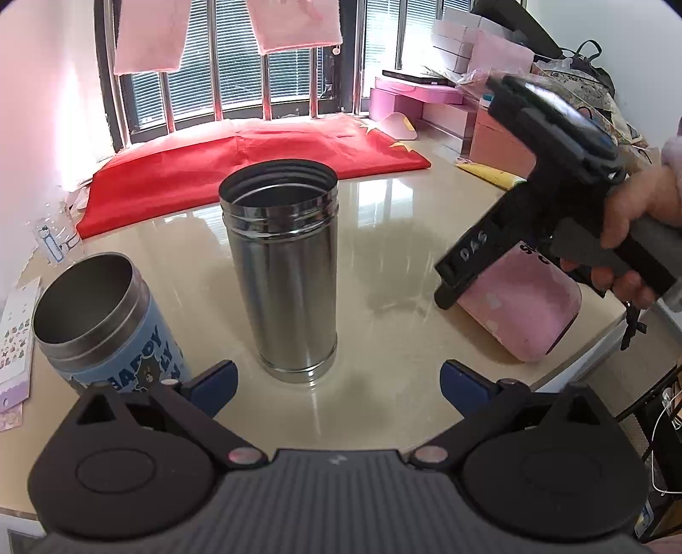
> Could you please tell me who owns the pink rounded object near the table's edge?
Sorry, the photo can't tell me that.
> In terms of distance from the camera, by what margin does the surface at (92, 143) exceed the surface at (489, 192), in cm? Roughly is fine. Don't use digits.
fifteen centimetres
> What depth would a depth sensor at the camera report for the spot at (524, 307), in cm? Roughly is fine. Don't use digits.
twenty-one centimetres
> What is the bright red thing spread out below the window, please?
A red cloth.
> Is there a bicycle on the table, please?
No, there isn't.
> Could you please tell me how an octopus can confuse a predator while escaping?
It can squirt a cloud of dark ink into the water.
